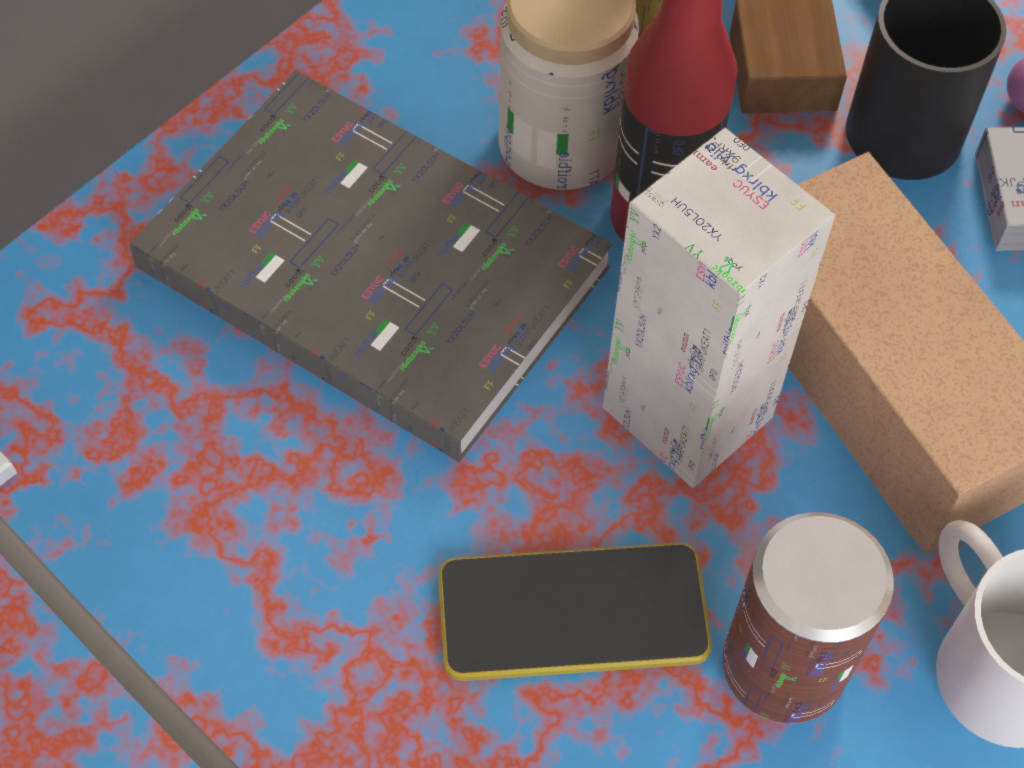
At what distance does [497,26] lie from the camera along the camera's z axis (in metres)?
1.116

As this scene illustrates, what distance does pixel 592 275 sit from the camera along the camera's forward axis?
100.4cm

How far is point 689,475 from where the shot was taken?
93.9 cm

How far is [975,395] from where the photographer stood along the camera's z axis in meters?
0.893

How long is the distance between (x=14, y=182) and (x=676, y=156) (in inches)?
19.44

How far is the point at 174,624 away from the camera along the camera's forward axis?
90.1 centimetres

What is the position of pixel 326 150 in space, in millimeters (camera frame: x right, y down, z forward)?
(-113, -142, 1032)

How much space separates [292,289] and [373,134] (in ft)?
0.399

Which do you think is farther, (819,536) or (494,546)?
(494,546)

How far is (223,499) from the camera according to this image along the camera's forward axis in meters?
0.938

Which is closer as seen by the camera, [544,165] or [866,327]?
[866,327]

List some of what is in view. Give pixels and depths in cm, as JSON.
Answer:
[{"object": "mug", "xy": [967, 646], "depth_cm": 83.9}, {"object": "can", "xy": [806, 616], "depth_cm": 77.8}]

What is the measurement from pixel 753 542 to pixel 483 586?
0.497ft

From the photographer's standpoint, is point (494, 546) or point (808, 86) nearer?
point (494, 546)

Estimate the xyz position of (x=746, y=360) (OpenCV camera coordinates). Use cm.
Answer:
(11.8, -1.2, 85.4)

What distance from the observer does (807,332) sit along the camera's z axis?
944mm

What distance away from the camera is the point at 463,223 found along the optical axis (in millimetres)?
1006

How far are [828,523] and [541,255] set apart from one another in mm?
274
